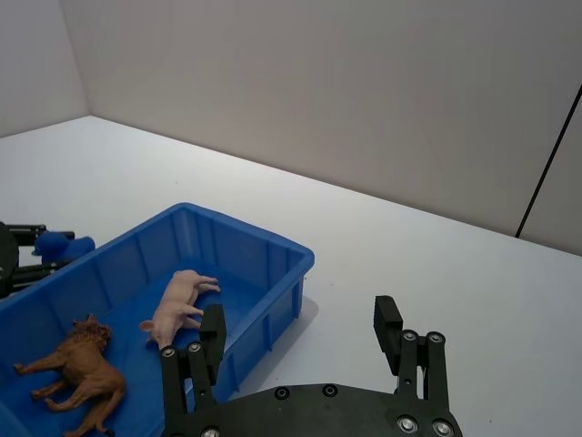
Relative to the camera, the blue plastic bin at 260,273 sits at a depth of 15.1 inches.
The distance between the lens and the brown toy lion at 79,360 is 11.0 inches.
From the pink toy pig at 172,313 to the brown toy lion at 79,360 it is 3.1 inches.
